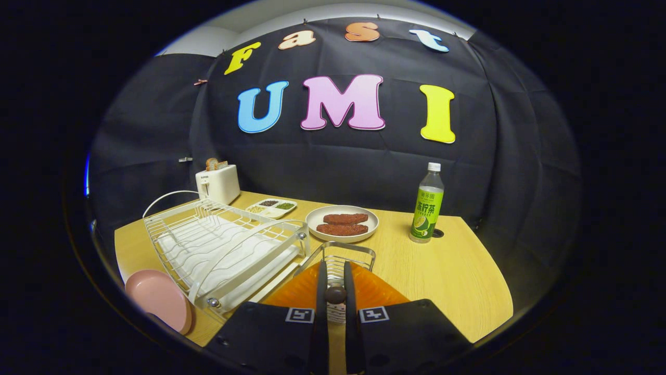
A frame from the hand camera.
- Which is closer to the camera if you compare the orange ribbed mat at column 374, row 291 and the wooden desk at column 447, row 271? Tell me briefly.
- The orange ribbed mat, by the look of it.
- Please estimate how far the orange ribbed mat at column 374, row 291 lies from the wooden desk at column 447, row 271. Answer in a sentence.
- It's about 10.8 in.
- Depth ordering question: the spot at pixel column 442, row 102 in front of the spot at pixel column 384, row 298 relative to the camera? True or false?
- false
- I need the actual distance from the spot at pixel column 384, row 298 to the spot at pixel column 291, row 129, not the on-screen one. Tell me briefly.
- About 29.7 in, straight-line.
- Compute the depth of the spot at pixel column 291, row 129 in camera coordinates. Tell me briefly.
- 26.7 in from the camera.
